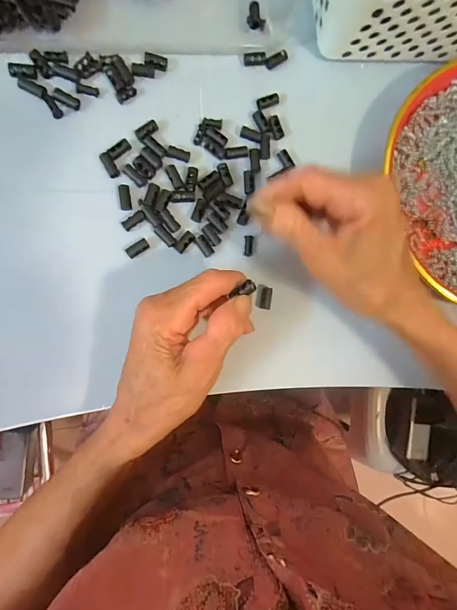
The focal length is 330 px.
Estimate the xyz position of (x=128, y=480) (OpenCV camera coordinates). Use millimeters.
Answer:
(-99, 173, 330)

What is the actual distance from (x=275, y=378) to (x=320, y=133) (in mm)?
219

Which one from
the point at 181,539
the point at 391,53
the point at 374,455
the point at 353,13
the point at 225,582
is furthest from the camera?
the point at 374,455

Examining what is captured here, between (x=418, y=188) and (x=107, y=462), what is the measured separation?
33.0 cm

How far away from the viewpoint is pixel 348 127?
0.30 metres

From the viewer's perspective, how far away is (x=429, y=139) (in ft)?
0.97

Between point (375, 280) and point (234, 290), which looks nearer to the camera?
point (375, 280)

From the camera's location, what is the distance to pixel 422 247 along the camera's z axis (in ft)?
0.98

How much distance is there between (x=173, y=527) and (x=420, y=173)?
0.34 meters

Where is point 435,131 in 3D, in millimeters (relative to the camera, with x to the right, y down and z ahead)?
(182, -152, 294)

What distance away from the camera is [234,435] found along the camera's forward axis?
34.3 cm

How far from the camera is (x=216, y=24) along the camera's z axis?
278mm

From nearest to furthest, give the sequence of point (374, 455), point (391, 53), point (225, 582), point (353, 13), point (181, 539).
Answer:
1. point (225, 582)
2. point (181, 539)
3. point (353, 13)
4. point (391, 53)
5. point (374, 455)

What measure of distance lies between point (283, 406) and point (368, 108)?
340 millimetres

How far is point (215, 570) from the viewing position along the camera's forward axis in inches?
7.29

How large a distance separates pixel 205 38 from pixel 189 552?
1.243ft

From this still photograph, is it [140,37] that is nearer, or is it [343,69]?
[140,37]

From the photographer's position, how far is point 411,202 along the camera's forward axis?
29.4cm

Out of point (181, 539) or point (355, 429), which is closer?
point (181, 539)

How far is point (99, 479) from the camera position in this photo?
0.731ft

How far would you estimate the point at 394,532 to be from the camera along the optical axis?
243 millimetres

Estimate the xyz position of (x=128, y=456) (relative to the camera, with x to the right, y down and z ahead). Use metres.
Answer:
(-0.062, 0.094, 0.208)
